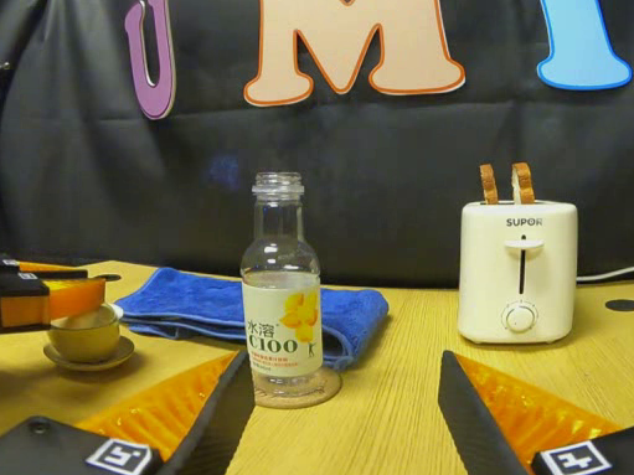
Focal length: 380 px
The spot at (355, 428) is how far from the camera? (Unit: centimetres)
24.4 centimetres

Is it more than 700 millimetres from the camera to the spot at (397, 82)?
no

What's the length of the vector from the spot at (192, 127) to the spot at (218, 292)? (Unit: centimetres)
36.2 centimetres

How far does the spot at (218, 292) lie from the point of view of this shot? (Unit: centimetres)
52.2 centimetres

